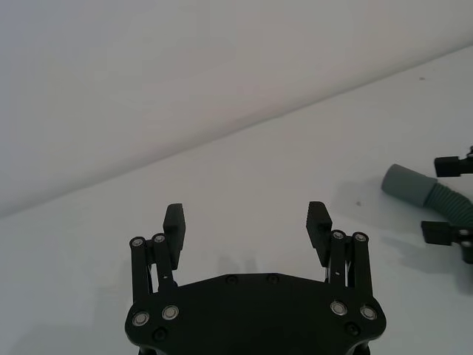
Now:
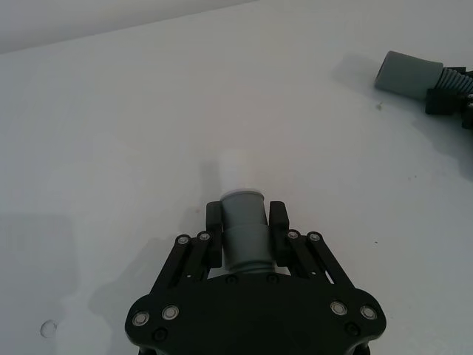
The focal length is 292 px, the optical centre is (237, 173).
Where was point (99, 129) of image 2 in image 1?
hidden
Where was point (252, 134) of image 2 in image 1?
[255, 243]
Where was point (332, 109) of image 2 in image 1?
hidden
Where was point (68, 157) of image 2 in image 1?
[113, 277]
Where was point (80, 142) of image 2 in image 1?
[122, 263]
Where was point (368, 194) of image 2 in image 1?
hidden
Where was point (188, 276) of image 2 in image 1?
on the gripper
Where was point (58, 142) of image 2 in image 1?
[106, 265]
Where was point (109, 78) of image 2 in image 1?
[142, 206]
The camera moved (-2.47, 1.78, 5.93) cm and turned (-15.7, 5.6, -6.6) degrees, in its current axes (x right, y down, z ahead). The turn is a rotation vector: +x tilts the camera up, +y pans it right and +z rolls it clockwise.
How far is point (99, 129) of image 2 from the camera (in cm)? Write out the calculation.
Same point in image 1: hidden, so can't triangulate
Depth ≈ 21.9 cm
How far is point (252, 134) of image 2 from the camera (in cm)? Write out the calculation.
Same point in image 1: (255, 243)
Lens distortion: small
Without the rotation = (255, 243) rotated by (15.7, -5.6, 6.6) degrees = (223, 162)
Disparity in x = 223 - 252 = -29 px
Pixels from centre = 223 - 237 = -14 px
Depth = (focal length · move right - pixels from centre · move ahead) / disparity = (292 · (-2.47) - (-14) · 5.93) / (-29) = (-721.24 - (-83.02)) / (-29) = -638.22 / (-29) = 22.0 cm
